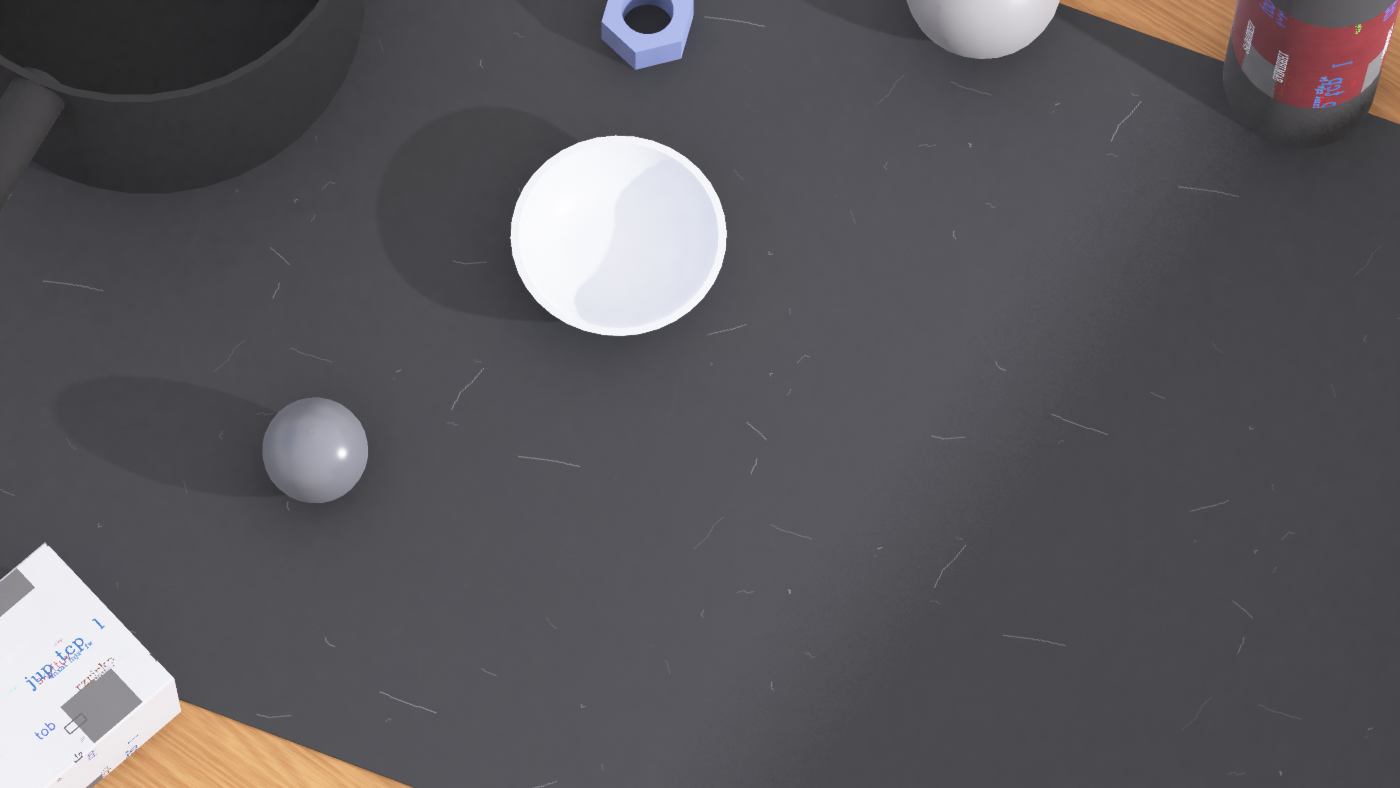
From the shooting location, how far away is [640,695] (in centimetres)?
236.4

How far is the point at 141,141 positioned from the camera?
2382 millimetres

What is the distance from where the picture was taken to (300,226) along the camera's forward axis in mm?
2430

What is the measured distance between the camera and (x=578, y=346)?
2413 mm

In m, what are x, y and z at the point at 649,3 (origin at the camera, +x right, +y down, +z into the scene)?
(-0.020, -0.153, 2.464)

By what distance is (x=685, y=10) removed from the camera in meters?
2.445

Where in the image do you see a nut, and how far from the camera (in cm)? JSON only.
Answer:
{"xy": [647, 44], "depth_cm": 244.0}

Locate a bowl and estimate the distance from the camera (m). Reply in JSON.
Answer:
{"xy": [618, 235], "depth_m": 2.425}

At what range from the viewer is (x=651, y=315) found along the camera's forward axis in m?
2.407

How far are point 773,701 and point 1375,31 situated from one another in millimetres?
337

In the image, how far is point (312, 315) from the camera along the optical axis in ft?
7.929

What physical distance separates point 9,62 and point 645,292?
0.260 m

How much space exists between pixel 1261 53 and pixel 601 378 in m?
0.280

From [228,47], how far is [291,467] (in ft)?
0.622

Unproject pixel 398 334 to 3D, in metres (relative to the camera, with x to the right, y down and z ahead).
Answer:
(-0.116, -0.023, 2.414)

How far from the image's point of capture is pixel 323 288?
242.1 centimetres
